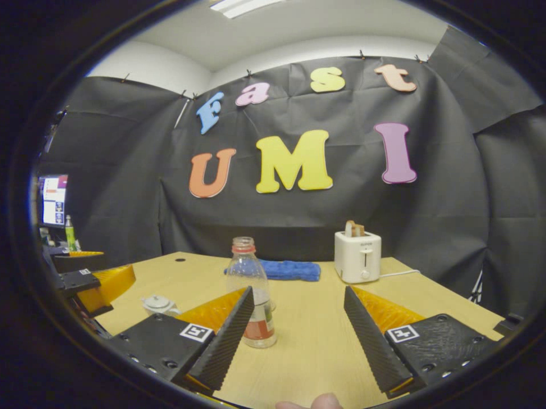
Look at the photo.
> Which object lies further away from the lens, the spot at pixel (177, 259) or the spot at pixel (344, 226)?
That's the spot at pixel (177, 259).
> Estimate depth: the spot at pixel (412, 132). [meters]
About 0.566 m from the camera.
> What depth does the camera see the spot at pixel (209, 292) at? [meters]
Close to 0.463 m.
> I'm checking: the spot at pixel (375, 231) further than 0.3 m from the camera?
yes
